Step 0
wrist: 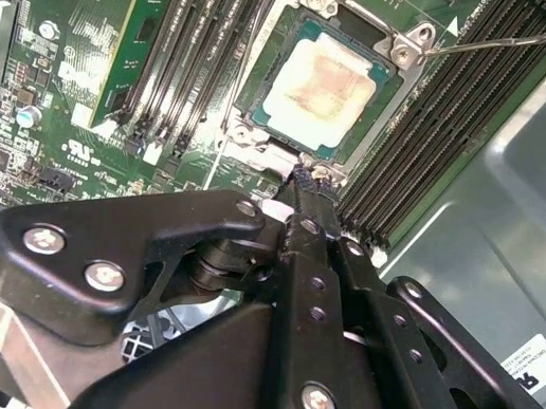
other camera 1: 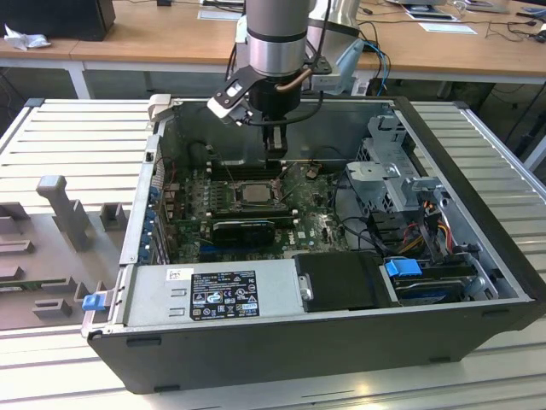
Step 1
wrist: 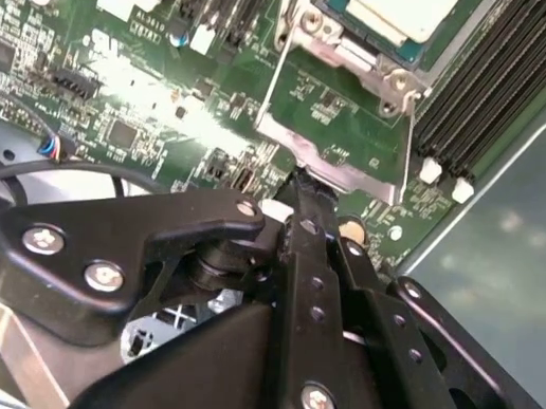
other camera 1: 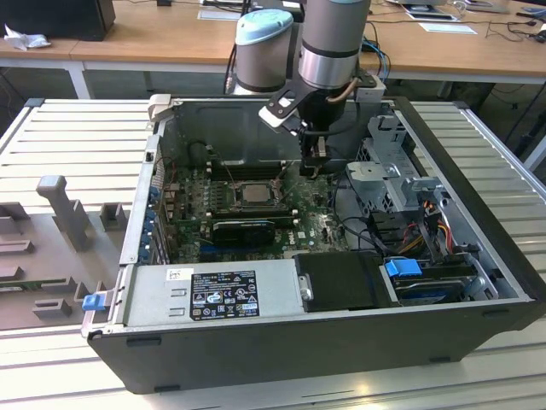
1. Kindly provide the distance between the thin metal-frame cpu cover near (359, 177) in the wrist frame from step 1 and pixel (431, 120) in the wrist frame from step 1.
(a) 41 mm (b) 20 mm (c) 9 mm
a
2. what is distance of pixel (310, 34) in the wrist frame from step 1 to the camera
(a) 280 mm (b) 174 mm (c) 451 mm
b
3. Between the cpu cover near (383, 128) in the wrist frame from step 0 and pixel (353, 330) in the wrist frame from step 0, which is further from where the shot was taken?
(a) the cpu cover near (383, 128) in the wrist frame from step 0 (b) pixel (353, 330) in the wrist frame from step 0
a
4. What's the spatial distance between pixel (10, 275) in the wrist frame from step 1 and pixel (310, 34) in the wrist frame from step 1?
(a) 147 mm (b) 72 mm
a
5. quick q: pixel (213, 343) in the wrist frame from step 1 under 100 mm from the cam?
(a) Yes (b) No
a
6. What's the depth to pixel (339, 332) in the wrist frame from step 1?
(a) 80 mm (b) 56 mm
a
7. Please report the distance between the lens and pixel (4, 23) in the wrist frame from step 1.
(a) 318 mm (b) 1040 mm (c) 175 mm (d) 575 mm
c
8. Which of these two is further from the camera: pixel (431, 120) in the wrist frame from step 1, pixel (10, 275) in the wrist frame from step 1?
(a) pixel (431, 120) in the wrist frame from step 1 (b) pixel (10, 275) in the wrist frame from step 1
a
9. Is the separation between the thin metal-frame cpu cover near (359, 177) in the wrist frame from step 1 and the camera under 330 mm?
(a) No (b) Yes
b
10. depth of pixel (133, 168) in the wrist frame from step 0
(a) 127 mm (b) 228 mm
b
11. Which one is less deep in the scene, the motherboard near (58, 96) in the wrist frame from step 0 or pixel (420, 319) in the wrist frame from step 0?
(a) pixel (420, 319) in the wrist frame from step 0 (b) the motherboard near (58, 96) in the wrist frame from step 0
a
